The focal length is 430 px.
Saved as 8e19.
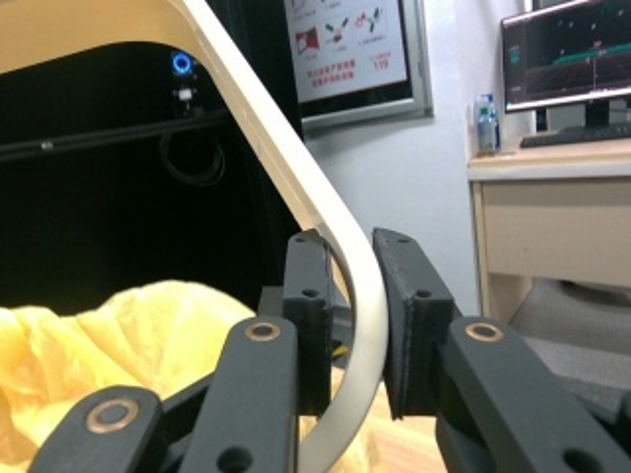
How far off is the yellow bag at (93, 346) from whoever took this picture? around 0.23 m
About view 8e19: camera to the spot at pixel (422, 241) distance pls around 1.67 m
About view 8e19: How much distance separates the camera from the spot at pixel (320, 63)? around 1.64 m
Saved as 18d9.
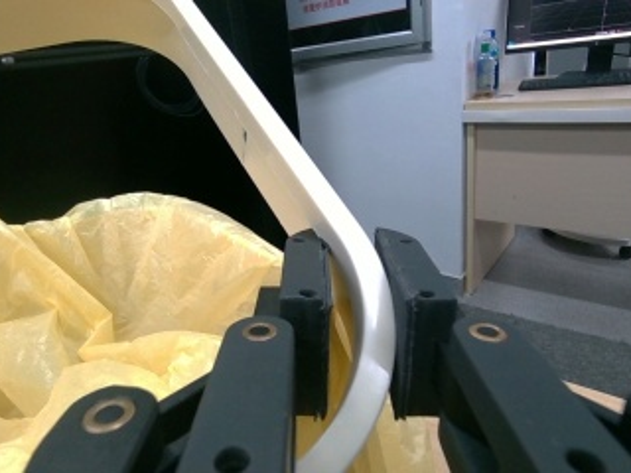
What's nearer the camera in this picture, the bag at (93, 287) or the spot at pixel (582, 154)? the bag at (93, 287)
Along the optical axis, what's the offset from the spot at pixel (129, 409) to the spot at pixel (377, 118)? around 1.55 m
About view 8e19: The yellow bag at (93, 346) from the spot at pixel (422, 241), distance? around 1.54 m
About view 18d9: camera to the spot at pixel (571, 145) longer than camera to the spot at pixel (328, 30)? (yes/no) no
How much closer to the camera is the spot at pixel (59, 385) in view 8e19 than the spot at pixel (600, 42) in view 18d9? 1.24 m
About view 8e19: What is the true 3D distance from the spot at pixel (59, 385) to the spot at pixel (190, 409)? around 0.18 m
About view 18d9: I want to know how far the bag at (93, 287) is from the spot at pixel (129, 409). around 0.17 m
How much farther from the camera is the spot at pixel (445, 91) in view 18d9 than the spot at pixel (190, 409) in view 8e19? 1.35 m
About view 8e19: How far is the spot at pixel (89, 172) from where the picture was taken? around 1.28 m
